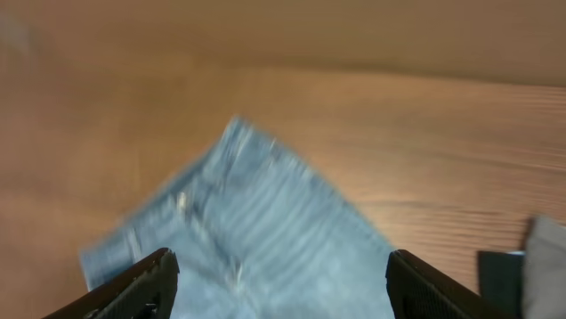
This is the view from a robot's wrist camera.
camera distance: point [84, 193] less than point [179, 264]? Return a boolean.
false
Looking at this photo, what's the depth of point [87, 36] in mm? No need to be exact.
650 mm
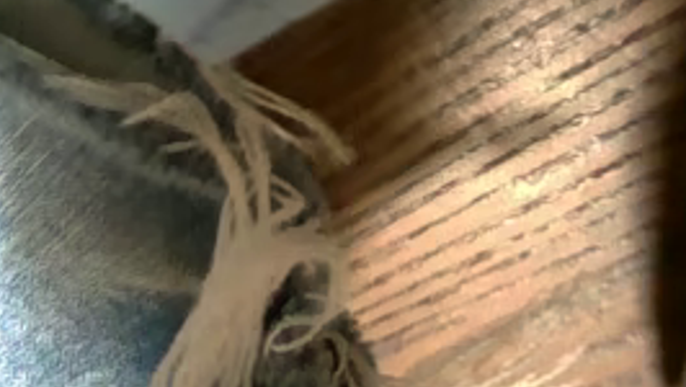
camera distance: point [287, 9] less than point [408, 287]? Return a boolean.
true
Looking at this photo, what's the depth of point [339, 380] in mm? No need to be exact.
105 mm
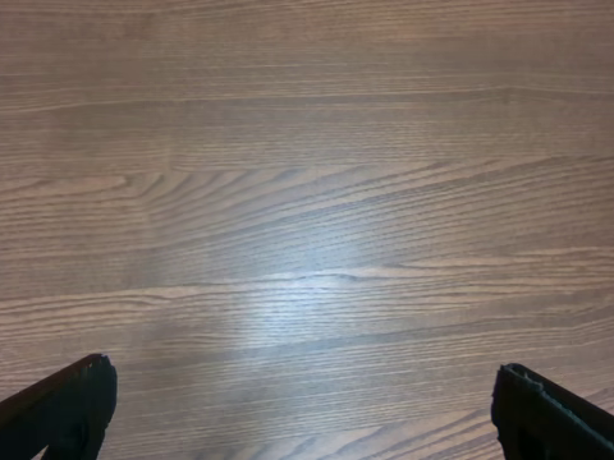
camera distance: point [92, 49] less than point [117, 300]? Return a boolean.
false
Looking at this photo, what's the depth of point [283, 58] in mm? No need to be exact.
512 mm
